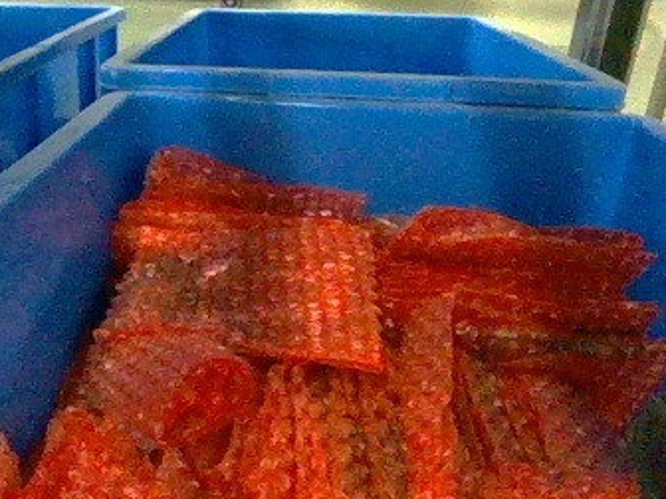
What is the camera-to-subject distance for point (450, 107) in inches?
20.94

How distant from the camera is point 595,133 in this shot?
53.0cm

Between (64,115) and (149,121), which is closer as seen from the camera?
(149,121)

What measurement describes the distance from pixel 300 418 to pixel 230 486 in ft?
0.16

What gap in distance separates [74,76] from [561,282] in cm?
52.9

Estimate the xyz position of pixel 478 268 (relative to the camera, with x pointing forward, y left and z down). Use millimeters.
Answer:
(447, -78, 10)

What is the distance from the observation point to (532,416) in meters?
0.40

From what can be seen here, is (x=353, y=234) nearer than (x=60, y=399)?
No

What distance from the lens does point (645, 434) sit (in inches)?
4.12

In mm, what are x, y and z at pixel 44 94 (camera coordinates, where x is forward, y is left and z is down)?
(684, 257, -139)

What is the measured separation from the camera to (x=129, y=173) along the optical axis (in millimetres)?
500

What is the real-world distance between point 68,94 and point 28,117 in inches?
4.29

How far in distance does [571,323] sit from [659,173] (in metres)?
0.12

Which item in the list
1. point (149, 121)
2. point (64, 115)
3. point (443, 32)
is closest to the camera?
point (149, 121)

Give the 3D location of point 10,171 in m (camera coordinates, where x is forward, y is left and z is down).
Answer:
(0.354, 0.149, -0.036)

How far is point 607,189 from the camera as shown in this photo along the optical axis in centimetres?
53.9

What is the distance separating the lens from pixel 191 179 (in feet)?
1.57

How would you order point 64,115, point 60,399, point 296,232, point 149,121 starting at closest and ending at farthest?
1. point 60,399
2. point 296,232
3. point 149,121
4. point 64,115

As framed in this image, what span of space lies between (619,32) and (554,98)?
334mm

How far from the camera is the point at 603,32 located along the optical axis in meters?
0.82

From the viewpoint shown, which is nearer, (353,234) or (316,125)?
(353,234)

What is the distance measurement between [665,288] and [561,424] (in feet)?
0.39

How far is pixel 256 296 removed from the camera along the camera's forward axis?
1.329 feet
